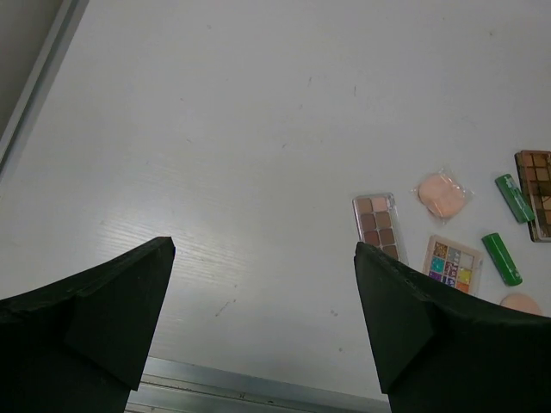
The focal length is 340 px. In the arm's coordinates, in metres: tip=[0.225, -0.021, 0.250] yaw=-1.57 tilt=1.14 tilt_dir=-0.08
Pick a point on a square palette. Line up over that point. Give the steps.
Square palette: pixel (452, 262)
Where the gripper would land: (234, 278)
Error right in the picture ≈ 0.274 m
Error up in the picture ≈ 0.022 m
Picture right, in the arm's axes = (cos(yaw), sin(yaw)) = (cos(-1.57), sin(-1.57)) = (0.001, -1.000)
Picture up, in the arm's axes = (-sin(yaw), cos(yaw)) = (1.000, 0.001)
Move = error right · picture right + error up · picture up = 0.274 · (0.001, -1.000) + 0.022 · (1.000, 0.001) = (0.022, -0.274) m
Goal = tip + move = (0.225, -0.021) + (0.022, -0.274) = (0.247, -0.295) m
Length of the move = √(0.022² + (-0.274)²) = 0.275 m
Lined up before moving (within 0.02 m)? 0.275 ≥ 0.02, so no
